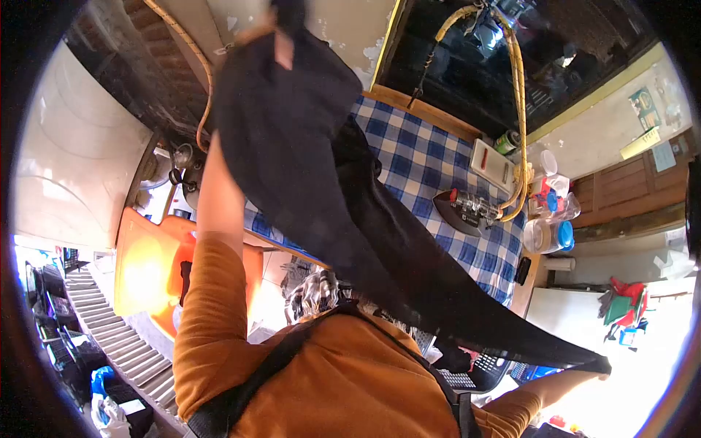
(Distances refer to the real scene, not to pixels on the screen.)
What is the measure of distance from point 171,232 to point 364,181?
0.732 m

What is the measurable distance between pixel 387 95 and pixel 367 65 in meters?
0.171

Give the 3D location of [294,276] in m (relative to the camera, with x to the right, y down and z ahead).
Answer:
(-0.372, 0.367, 1.214)

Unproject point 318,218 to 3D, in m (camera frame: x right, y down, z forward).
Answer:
(-0.104, 0.017, 0.561)

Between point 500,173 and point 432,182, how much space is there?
0.291m

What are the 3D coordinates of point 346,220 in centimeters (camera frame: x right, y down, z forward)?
(-3.5, 2.2, 56.2)

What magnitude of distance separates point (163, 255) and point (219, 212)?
71.6 centimetres

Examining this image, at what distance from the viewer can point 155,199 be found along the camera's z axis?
3.644ft

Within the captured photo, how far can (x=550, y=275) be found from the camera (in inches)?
57.40

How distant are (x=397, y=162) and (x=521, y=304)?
0.721 m

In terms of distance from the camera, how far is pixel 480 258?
0.649 meters

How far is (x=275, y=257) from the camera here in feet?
4.140

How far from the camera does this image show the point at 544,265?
1509 millimetres

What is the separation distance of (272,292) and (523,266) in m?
1.202

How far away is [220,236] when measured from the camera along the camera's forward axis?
0.270 metres

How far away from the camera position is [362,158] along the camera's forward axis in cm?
60.4

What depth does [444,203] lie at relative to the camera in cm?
66.0

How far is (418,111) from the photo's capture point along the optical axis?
0.715 m
